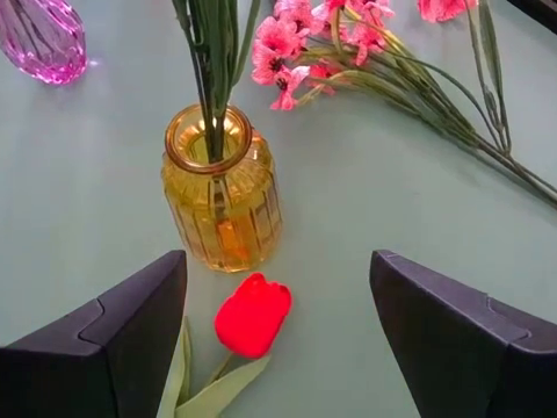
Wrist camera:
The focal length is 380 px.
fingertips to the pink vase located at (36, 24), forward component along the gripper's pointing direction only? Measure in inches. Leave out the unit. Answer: 7.8
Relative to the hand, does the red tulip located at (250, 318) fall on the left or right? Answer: left
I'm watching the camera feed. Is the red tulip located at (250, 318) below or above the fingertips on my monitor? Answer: below
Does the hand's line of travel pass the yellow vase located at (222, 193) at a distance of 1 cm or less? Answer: no
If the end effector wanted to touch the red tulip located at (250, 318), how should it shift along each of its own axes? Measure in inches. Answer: left: 0.5; down: 3.2; forward: 3.3
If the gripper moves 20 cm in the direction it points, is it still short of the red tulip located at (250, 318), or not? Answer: no
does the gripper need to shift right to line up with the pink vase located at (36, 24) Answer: no
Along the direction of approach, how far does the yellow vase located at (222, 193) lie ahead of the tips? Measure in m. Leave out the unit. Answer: 0.067
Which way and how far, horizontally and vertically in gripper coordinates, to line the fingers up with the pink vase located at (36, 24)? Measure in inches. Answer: left: 6.5; up: 3.3
